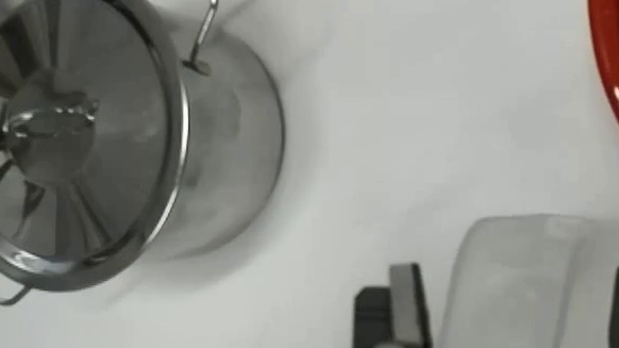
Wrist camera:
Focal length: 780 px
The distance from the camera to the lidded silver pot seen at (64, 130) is 24.4 cm.
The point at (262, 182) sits 27.7 cm from the camera.
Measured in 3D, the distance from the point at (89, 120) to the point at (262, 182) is 6.4 cm.
